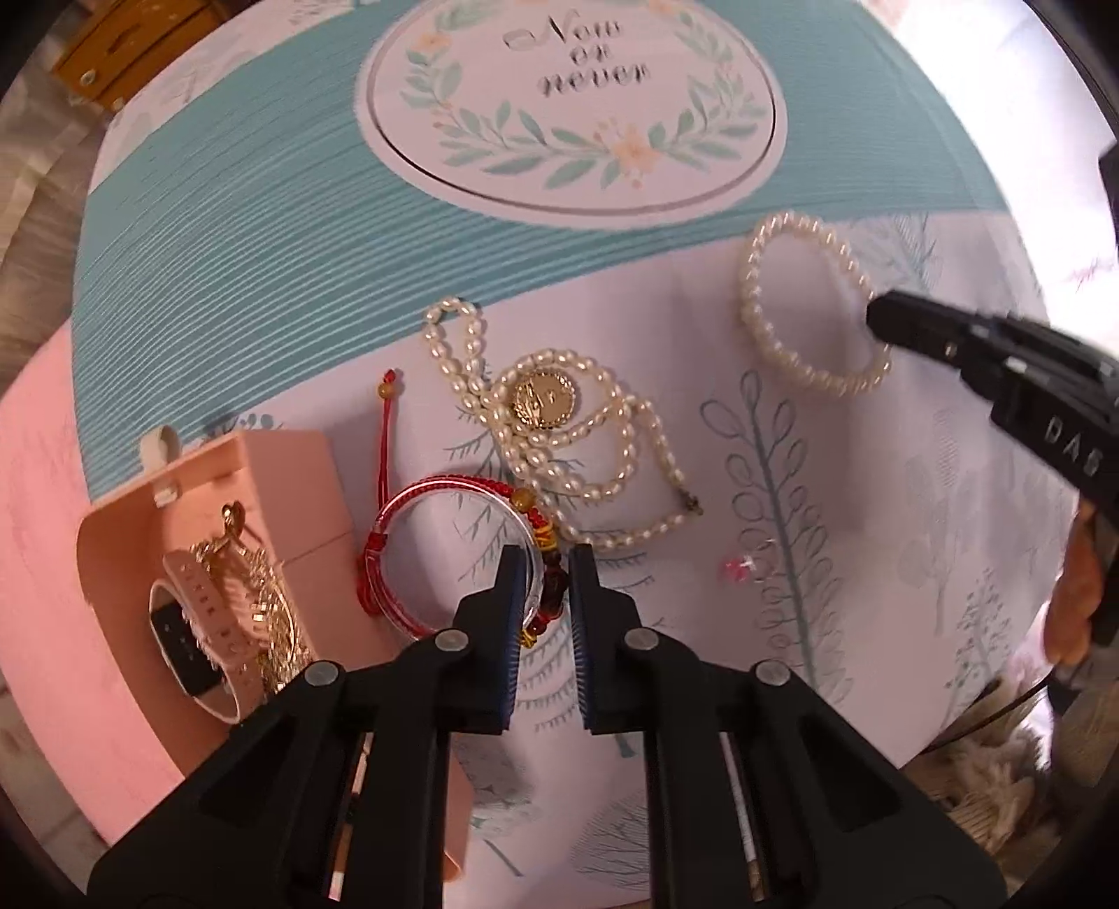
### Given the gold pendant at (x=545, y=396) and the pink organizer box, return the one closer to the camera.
The pink organizer box

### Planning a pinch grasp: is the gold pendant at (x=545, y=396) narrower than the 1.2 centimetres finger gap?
No

